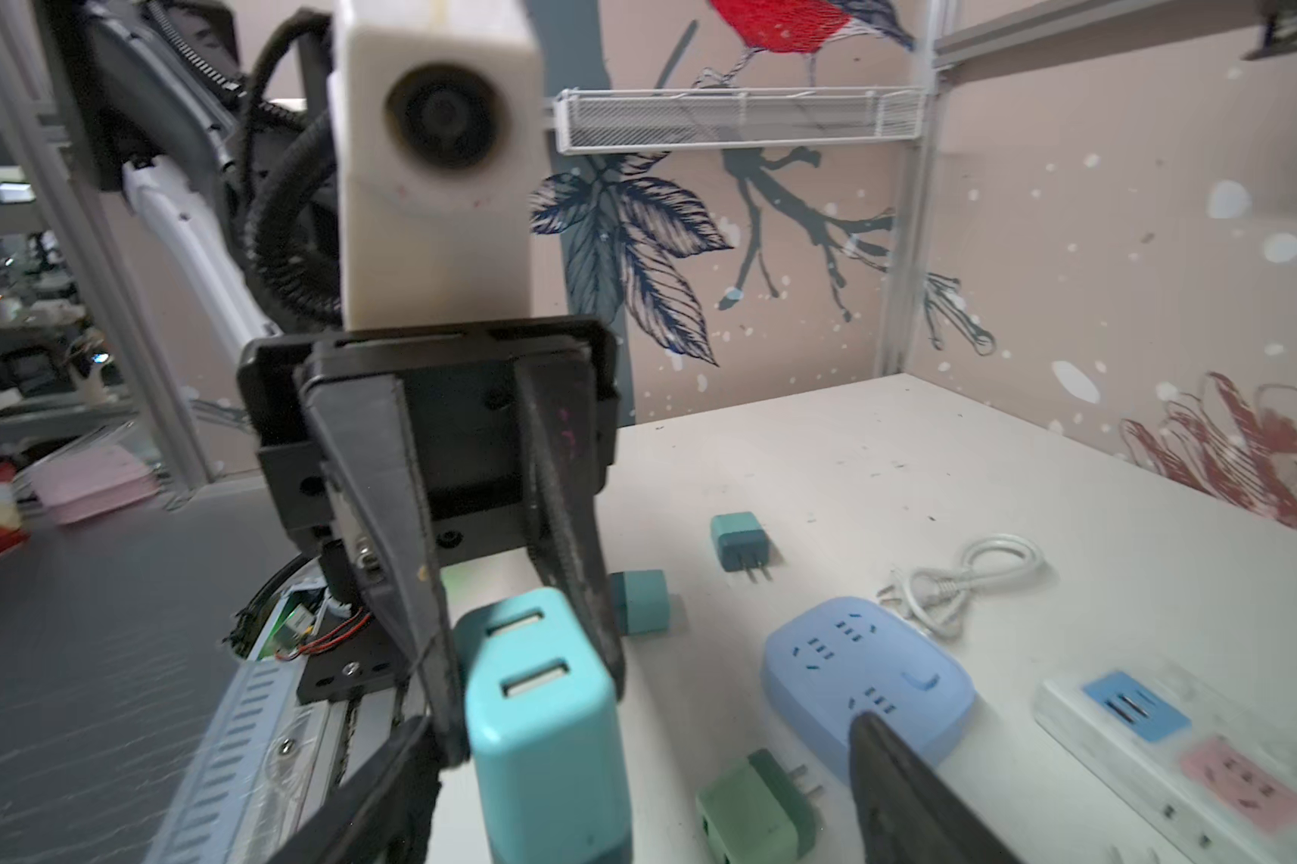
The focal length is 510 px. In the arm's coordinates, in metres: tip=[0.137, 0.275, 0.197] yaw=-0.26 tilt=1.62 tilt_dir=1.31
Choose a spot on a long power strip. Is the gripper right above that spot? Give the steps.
Long power strip: pixel (1164, 739)
Going straight down, the gripper lands at: (639, 737)
Gap right in the picture ≈ 0.252 m
Gap up in the picture ≈ 0.107 m
Picture right, in the arm's axes = (cos(yaw), sin(yaw)) = (cos(-0.26), sin(-0.26)) = (0.966, -0.257)
Picture up, in the arm's axes = (-sin(yaw), cos(yaw)) = (0.257, 0.966)
Move = gap right × picture right + gap up × picture up = 0.252 × (0.966, -0.257) + 0.107 × (0.257, 0.966) = (0.271, 0.039) m
New position = tip + move = (0.137, 0.275) + (0.271, 0.039) = (0.408, 0.314) m
Length of the move = √(0.271² + 0.039²) = 0.274 m
Lined up (within 0.02 m)? 0.274 ≥ 0.02, so no
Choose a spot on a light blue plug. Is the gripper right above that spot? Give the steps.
Light blue plug: pixel (543, 729)
Going straight down, the gripper lands at: (639, 737)
Gap right in the picture ≈ -0.015 m
Gap up in the picture ≈ -0.009 m
Picture right, in the arm's axes = (cos(yaw), sin(yaw)) = (cos(-0.26), sin(-0.26)) = (0.966, -0.257)
Picture up, in the arm's axes = (-sin(yaw), cos(yaw)) = (0.257, 0.966)
Move = gap right × picture right + gap up × picture up = -0.015 × (0.966, -0.257) + (-0.009) × (0.257, 0.966) = (-0.017, -0.005) m
New position = tip + move = (0.137, 0.275) + (-0.017, -0.005) = (0.120, 0.270) m
Length of the move = √((-0.017)² + (-0.005)²) = 0.018 m
Lined up (within 0.02 m)? 0.018 < 0.02, so yes
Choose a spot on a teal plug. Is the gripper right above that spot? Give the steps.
Teal plug: pixel (740, 540)
Going straight down, the gripper lands at: (639, 737)
Gap right in the picture ≈ 0.074 m
Gap up in the picture ≈ 0.293 m
Picture right, in the arm's axes = (cos(yaw), sin(yaw)) = (cos(-0.26), sin(-0.26)) = (0.966, -0.257)
Picture up, in the arm's axes = (-sin(yaw), cos(yaw)) = (0.257, 0.966)
Move = gap right × picture right + gap up × picture up = 0.074 × (0.966, -0.257) + 0.293 × (0.257, 0.966) = (0.147, 0.264) m
New position = tip + move = (0.137, 0.275) + (0.147, 0.264) = (0.284, 0.539) m
Length of the move = √(0.147² + 0.264²) = 0.302 m
Lined up (within 0.02 m)? 0.302 ≥ 0.02, so no
